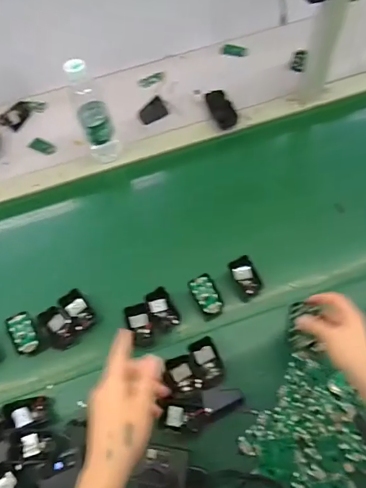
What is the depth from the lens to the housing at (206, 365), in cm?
63.6
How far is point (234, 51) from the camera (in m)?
0.967
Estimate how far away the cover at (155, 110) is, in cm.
89.5
